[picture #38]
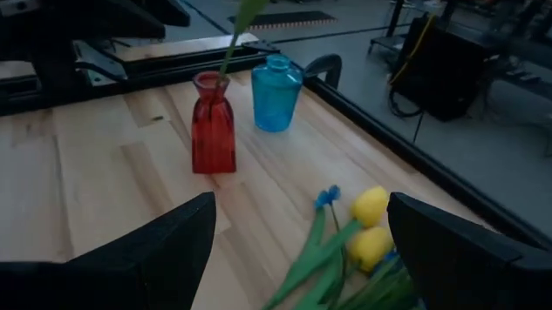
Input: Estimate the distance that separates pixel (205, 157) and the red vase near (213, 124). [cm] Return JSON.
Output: {"value_cm": 4.1}
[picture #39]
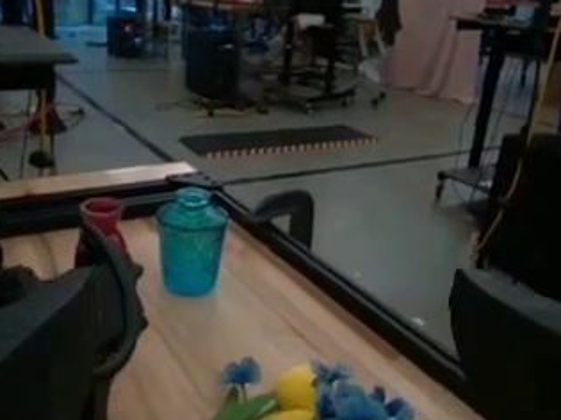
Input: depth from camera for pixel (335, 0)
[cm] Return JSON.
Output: {"value_cm": 475.5}
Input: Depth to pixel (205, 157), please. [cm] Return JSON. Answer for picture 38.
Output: {"value_cm": 32.1}
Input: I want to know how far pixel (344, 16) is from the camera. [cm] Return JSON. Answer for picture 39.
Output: {"value_cm": 491.5}
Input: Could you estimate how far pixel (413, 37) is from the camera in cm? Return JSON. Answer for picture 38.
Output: {"value_cm": 203.9}
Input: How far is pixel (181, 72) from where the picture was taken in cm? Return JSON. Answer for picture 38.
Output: {"value_cm": 48.5}
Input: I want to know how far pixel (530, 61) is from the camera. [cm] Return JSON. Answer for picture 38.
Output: {"value_cm": 201.9}
